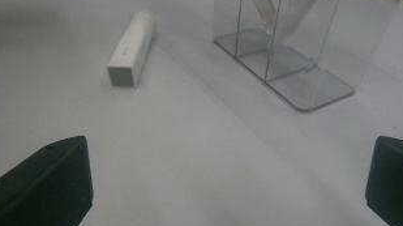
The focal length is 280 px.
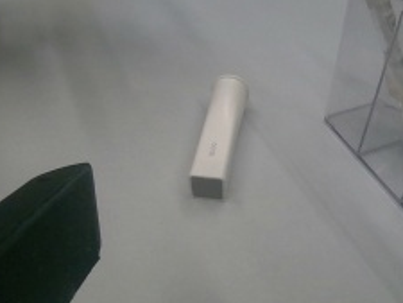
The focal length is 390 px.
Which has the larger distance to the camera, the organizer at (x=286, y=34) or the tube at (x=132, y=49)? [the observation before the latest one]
tube
